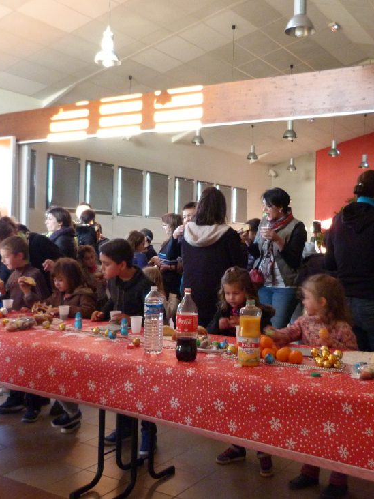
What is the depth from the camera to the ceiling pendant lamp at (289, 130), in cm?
896.1
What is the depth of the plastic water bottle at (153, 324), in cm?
216.2
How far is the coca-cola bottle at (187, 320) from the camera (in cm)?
198.3
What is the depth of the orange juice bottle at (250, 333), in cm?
191.1
